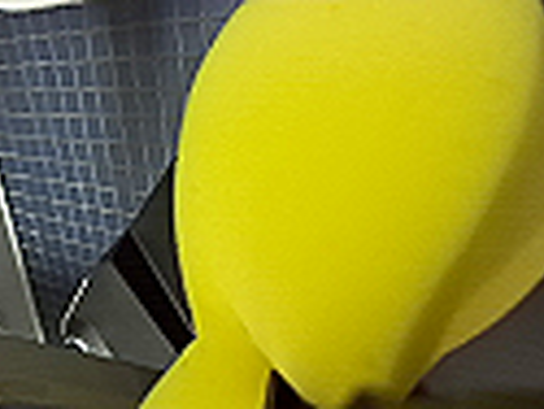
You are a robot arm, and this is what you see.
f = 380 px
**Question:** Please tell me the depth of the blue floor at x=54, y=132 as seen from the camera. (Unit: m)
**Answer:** 0.813 metres.

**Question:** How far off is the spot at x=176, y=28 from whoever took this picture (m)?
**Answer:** 0.599 metres.

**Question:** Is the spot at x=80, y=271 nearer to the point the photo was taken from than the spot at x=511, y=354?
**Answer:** No.

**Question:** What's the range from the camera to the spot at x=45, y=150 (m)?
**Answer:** 0.847 metres.

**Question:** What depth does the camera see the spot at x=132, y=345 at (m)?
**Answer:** 0.477 metres.

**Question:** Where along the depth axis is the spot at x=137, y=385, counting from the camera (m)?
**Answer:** 0.233 metres.

